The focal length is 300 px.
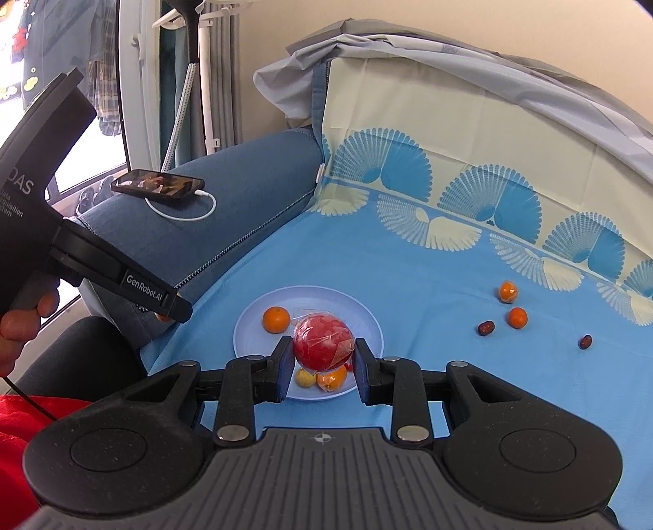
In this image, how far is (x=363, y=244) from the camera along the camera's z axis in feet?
2.06

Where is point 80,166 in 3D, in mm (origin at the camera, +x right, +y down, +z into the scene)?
(-1834, -806, 1642)

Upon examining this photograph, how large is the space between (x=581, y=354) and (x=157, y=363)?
0.68 m

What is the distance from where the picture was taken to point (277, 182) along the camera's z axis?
24.24 inches

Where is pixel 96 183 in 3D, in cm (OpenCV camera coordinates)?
(-174.1, -69.5, 178.1)

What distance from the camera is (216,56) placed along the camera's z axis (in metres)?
0.80

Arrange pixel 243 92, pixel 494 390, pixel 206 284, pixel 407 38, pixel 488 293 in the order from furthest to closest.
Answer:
pixel 243 92 > pixel 407 38 > pixel 488 293 > pixel 206 284 > pixel 494 390

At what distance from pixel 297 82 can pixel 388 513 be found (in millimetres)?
902

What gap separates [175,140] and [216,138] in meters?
0.16

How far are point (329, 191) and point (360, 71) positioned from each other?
1.114 feet

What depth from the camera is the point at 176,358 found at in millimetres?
363

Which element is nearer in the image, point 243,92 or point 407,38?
point 407,38

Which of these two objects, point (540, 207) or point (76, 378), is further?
point (540, 207)

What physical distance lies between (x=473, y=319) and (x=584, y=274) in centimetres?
42.9

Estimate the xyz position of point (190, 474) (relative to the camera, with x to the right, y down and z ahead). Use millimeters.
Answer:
(-24, 36, 42)

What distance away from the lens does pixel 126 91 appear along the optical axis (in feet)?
2.65

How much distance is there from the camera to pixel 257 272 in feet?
1.71

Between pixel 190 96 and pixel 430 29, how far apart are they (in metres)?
0.73

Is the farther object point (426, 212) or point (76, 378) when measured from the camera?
point (426, 212)

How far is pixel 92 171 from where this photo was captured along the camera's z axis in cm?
173.5

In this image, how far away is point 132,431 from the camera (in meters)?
0.05

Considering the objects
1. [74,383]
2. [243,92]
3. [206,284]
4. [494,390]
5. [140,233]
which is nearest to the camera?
[494,390]

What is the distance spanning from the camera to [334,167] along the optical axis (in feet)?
2.51
